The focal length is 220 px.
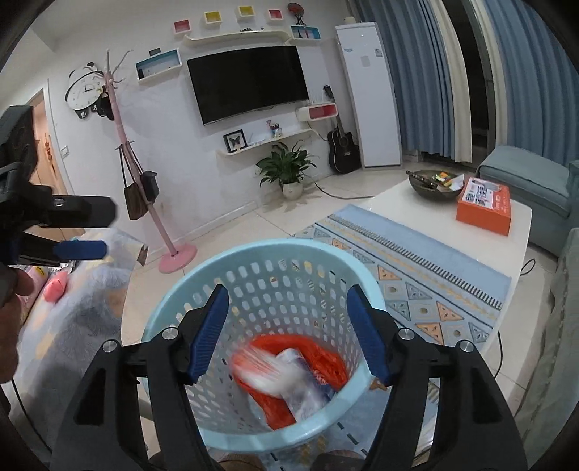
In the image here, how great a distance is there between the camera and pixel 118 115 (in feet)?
3.457

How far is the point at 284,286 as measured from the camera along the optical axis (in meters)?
0.343

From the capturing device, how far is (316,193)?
210.8 cm

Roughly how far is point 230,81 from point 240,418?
6.847 feet

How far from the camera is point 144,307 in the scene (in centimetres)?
126.6

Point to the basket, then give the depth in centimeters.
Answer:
(253,254), 32.5 centimeters

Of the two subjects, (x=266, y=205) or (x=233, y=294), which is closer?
(x=233, y=294)

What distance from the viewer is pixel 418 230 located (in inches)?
25.51

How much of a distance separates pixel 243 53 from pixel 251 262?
2038 millimetres

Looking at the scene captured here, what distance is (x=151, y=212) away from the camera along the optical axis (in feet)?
4.746

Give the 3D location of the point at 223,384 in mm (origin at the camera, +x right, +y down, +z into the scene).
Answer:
(-102, 225, 275)

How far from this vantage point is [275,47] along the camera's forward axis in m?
1.555

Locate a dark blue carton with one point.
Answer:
(315, 384)

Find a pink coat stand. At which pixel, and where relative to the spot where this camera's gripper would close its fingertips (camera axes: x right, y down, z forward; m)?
(174,257), offset (-0.974, 0.141, 1.559)

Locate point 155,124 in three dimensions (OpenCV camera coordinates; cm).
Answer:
(-109.4, -91.1, 139.9)

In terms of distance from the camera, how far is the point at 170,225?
1.760 meters

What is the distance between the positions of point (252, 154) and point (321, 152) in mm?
819

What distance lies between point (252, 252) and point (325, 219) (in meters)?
0.574

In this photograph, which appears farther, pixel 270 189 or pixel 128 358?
pixel 270 189
